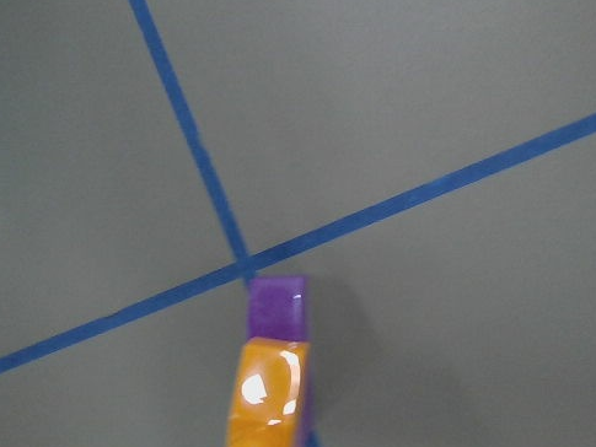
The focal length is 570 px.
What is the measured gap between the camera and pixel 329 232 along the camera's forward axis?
0.34m

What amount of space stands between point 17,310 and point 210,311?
137 mm

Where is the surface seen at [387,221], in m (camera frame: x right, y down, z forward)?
(0.053, -0.001, 0.336)

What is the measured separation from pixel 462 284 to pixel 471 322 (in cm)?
2.2

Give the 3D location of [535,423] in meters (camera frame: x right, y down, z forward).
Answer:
(0.134, 0.113, 0.322)

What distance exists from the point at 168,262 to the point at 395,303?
0.14m

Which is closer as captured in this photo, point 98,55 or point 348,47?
point 348,47

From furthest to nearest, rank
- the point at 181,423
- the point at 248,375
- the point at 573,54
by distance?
the point at 181,423 > the point at 573,54 > the point at 248,375

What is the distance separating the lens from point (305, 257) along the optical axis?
1.131 feet

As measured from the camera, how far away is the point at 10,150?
0.38m

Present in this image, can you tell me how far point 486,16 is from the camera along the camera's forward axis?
325mm

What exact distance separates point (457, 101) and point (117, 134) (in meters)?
0.21

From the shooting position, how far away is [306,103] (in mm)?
344

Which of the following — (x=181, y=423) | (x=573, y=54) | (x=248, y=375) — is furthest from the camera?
(x=181, y=423)

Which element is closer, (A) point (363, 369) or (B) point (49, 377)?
(A) point (363, 369)

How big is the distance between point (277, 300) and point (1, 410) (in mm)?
217

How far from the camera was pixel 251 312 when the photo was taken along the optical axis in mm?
323

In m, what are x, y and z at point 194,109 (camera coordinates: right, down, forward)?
(-0.065, -0.072, 0.357)

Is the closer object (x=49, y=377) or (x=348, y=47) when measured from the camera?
(x=348, y=47)

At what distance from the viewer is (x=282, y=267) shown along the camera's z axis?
34.7cm

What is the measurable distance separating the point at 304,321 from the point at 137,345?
0.12 meters

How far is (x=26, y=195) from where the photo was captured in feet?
1.24

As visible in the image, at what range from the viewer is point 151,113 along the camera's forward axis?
362 mm
